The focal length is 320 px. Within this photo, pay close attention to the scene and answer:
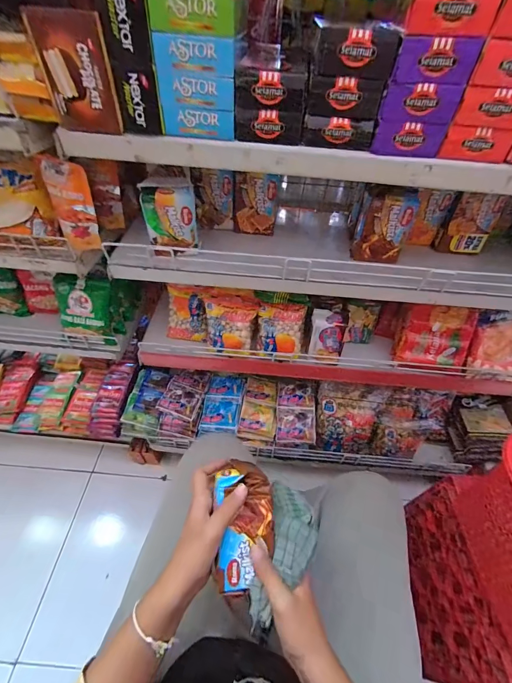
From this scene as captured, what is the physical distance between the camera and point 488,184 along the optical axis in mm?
403

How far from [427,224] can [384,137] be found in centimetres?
27.9

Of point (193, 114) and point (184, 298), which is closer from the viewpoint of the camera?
point (193, 114)

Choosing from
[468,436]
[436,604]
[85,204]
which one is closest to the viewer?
[85,204]

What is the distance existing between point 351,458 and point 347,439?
0.09m

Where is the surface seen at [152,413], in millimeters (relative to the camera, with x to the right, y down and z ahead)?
(-270, 188, 842)

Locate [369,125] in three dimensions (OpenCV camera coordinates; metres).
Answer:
(0.133, -0.254, 0.379)

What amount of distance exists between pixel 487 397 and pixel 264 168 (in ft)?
2.92

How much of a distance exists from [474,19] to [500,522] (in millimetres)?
589

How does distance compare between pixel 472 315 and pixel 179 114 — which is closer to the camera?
pixel 179 114

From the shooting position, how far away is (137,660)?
318 millimetres

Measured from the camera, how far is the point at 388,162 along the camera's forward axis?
0.40 m

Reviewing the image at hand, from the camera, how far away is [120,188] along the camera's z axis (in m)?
0.60

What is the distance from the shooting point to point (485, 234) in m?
0.59

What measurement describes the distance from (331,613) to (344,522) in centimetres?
13.8

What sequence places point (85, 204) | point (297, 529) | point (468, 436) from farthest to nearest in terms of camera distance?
point (468, 436)
point (85, 204)
point (297, 529)

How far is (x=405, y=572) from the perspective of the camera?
1.729ft

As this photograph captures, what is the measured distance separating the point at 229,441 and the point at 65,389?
568mm

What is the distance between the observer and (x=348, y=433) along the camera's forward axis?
2.664ft

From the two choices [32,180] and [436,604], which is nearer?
[32,180]

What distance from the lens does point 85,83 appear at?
0.36m

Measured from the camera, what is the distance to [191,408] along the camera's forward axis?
844 mm

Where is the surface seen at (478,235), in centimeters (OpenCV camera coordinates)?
(41.2, -19.5, 59.6)
